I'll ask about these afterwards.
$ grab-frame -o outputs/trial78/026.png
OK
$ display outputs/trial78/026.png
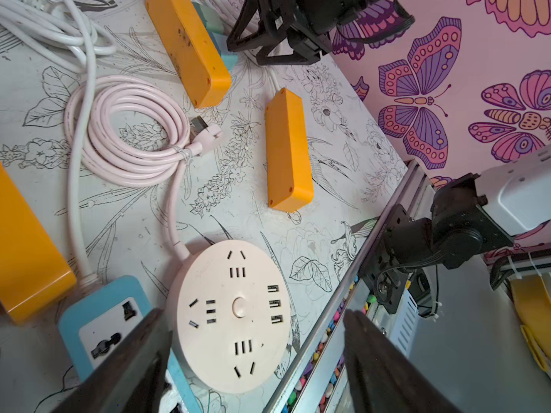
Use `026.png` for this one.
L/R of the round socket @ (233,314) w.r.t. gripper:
left
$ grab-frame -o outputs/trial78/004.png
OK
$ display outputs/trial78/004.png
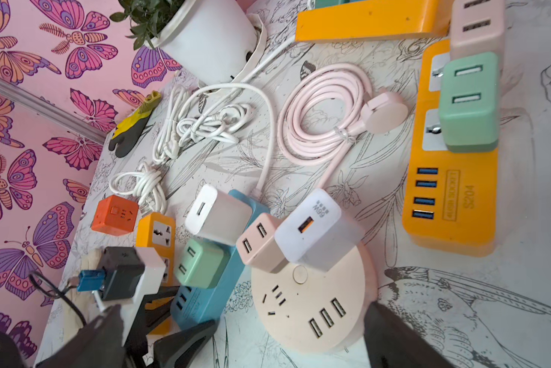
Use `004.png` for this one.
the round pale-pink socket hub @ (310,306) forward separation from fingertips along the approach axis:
7.8 cm
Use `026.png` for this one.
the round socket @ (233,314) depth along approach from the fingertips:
8.2 cm
